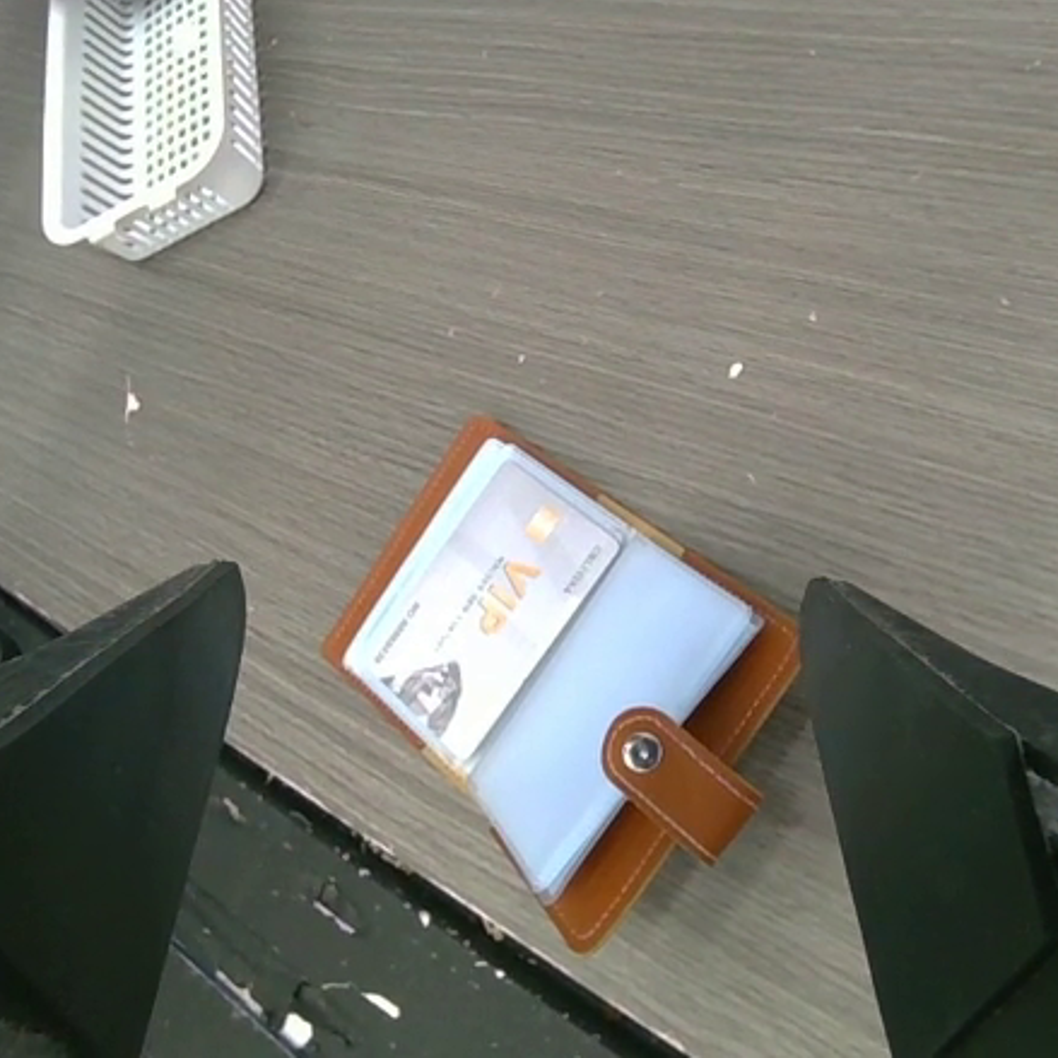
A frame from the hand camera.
Operator: Where is the pale credit card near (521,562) located with respect to the camera? Answer as x, y, z in meters, with axes x right, y down, z forward.
Robot: -0.003, 0.025, 0.339
